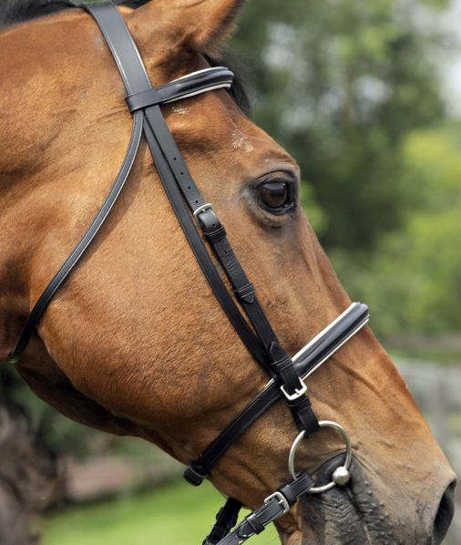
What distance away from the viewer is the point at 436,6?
1802 cm

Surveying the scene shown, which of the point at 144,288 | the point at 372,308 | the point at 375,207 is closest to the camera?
the point at 144,288

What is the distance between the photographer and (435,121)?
1796cm

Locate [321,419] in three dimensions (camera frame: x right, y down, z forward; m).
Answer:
(0.22, 0.36, 2.06)

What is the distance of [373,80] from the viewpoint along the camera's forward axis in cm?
1658

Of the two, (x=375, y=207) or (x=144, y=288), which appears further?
(x=375, y=207)

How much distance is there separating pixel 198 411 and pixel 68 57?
3.09 feet

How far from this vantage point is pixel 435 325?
24552mm

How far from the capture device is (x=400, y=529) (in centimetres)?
202

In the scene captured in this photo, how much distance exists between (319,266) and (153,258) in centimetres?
44

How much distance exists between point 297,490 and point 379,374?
367 mm

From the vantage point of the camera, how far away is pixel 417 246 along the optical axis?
25330 mm

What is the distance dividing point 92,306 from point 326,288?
0.60m

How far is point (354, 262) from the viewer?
15754 mm

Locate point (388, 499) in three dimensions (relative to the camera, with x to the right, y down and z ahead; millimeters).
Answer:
(381, 548, 2024)

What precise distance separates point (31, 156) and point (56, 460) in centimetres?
211

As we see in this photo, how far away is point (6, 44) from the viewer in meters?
2.18

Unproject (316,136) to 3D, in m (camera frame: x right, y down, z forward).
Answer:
(1.45, -2.29, 14.12)

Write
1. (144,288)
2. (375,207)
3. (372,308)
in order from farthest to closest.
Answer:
(375,207) → (372,308) → (144,288)

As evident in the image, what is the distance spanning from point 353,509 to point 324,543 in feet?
0.35

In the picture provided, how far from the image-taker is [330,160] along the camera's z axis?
14.7 metres

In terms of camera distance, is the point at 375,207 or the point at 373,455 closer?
the point at 373,455

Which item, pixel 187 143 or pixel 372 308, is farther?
pixel 372 308
